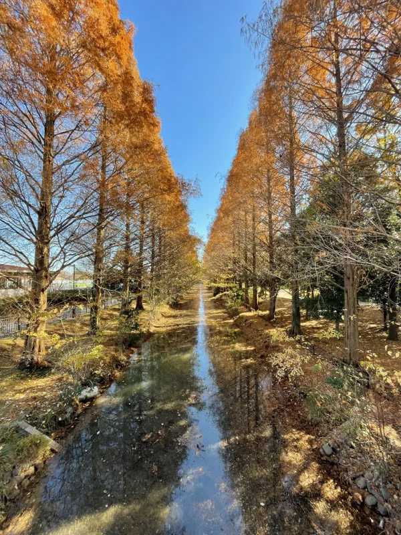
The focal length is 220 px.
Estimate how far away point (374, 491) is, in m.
2.721
